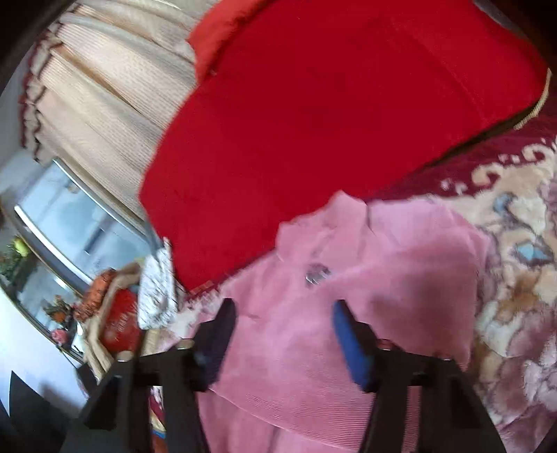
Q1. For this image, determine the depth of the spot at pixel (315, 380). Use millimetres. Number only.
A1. 156

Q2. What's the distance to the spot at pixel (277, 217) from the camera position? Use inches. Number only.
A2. 18.1

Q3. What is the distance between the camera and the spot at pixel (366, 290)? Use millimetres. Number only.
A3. 168

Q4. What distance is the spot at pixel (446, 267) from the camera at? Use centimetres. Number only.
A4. 12.3

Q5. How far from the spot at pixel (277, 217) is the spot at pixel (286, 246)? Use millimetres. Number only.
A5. 139

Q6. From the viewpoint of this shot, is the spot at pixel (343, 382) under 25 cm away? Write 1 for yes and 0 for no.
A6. 1

